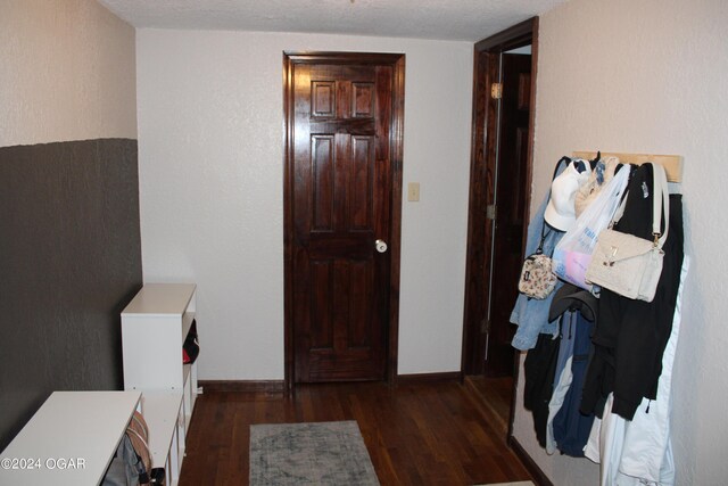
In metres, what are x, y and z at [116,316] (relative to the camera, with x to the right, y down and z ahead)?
(-1.20, 0.36, 3.06)

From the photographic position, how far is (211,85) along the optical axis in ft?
12.0

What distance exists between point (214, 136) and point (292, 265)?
913 millimetres

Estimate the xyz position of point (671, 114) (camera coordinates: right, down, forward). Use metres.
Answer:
(0.99, -0.42, 2.03)

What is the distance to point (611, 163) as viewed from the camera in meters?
2.24

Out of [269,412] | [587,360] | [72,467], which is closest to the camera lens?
[72,467]

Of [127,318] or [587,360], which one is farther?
[127,318]

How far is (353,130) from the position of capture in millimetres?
3832

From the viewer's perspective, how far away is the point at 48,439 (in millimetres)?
1885

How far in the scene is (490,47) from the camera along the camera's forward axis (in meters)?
3.60

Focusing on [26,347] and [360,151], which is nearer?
[26,347]

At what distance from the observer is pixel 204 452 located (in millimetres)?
3193

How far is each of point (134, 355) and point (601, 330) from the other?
7.00 ft

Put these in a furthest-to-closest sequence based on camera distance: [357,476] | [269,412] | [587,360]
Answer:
[269,412] > [357,476] > [587,360]

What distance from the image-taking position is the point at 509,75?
386cm

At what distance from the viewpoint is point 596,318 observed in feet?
6.86

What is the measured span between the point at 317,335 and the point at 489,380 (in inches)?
47.1

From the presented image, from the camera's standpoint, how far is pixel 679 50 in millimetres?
1991

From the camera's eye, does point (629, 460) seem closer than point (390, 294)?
Yes

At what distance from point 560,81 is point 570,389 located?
1.33 meters

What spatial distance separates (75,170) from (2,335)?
844 millimetres

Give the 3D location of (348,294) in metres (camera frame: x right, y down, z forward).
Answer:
(-0.10, 0.33, 4.02)

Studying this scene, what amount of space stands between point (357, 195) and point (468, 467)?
171 centimetres
